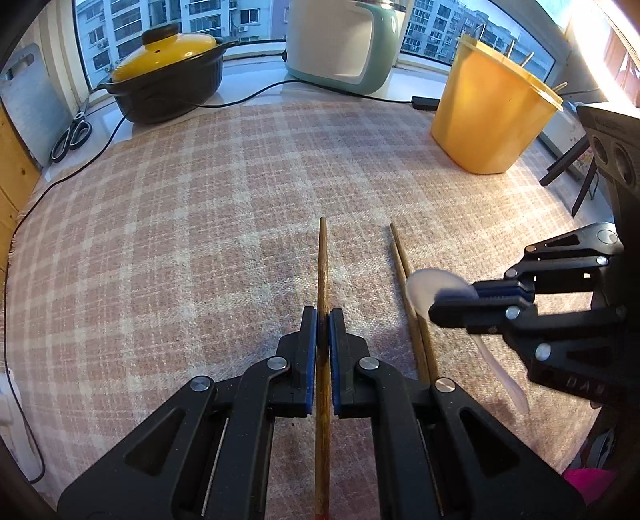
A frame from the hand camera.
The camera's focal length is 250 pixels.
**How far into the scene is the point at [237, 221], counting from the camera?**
approx. 6.5 inches

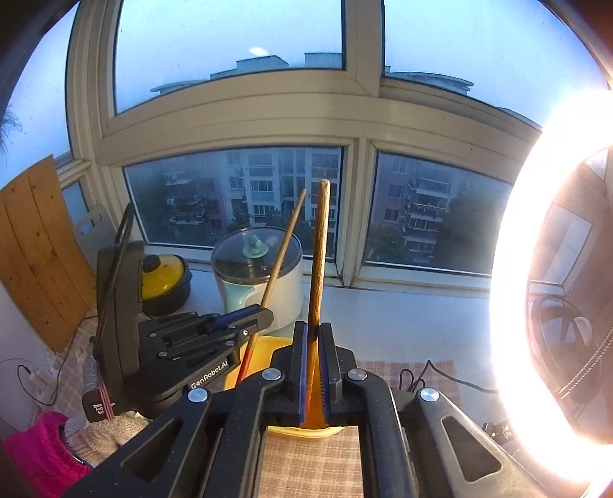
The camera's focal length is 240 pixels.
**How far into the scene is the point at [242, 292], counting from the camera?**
approx. 13.8 inches

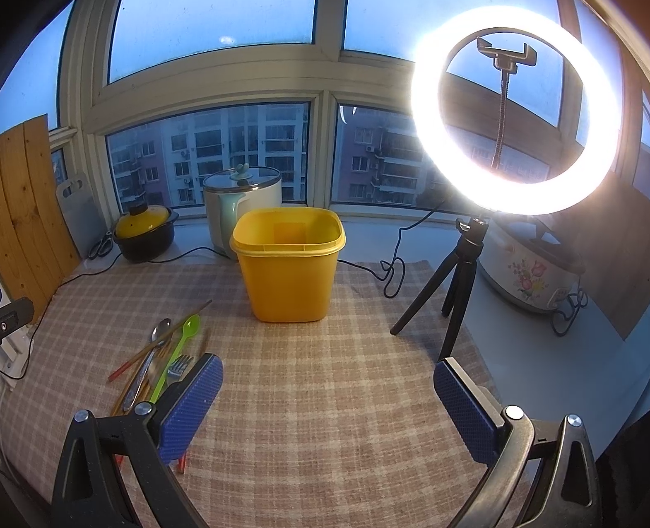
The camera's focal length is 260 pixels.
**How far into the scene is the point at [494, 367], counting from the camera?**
approx. 12.1 inches

